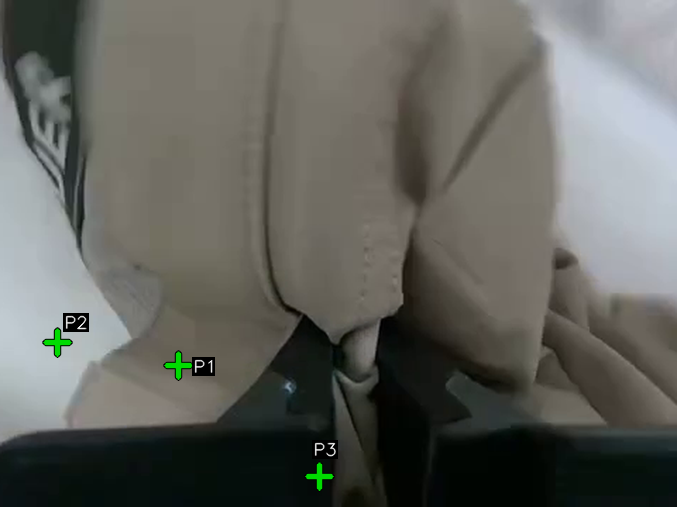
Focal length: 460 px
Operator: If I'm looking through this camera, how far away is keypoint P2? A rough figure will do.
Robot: ~19 cm.
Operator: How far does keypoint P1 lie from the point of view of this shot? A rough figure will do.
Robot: ~10 cm.
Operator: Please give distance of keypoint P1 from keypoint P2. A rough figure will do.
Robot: ~13 cm.
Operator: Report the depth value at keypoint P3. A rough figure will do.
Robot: ~4 cm.
